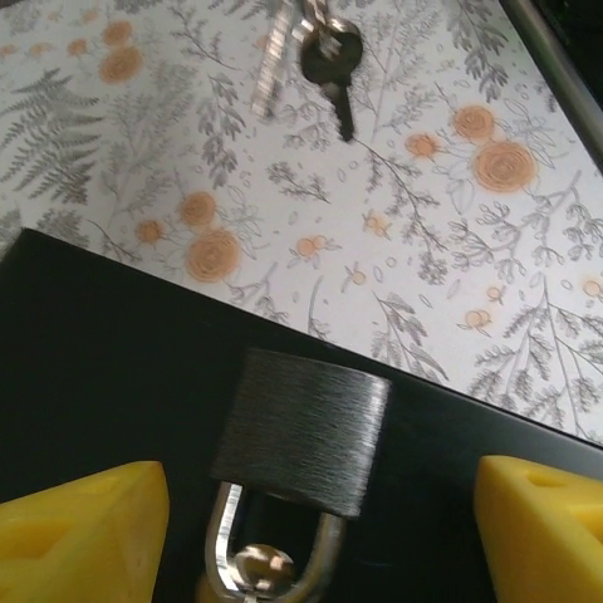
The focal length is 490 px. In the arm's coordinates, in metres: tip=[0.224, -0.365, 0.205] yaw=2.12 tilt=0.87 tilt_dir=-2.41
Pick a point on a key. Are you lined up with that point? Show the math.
Key: at (331, 63)
Where the gripper would land if lowered vertically: (393, 497)
Error right in the image ~ 0.008 m, after correcting for the viewing angle (in raw pixels, the point is left of the landing spot)
Error up in the image ~ 0.093 m
Image right, in the arm's axes = (cos(yaw), sin(yaw)) = (cos(2.12), sin(2.12)) = (-0.522, 0.853)
Image up, in the arm's axes = (-sin(yaw), cos(yaw)) = (-0.853, -0.522)
Move = error right * image right + error up * image up = 0.008 * (-0.522, 0.853) + 0.093 * (-0.853, -0.522) = (-0.084, -0.042) m
Target = tip + move = (0.224, -0.365) + (-0.084, -0.042) = (0.140, -0.407) m
Distance to move = sqrt((-0.084)**2 + (-0.042)**2) = 0.094 m
Lined up (within 0.02 m)? 0.094 >= 0.02, so no
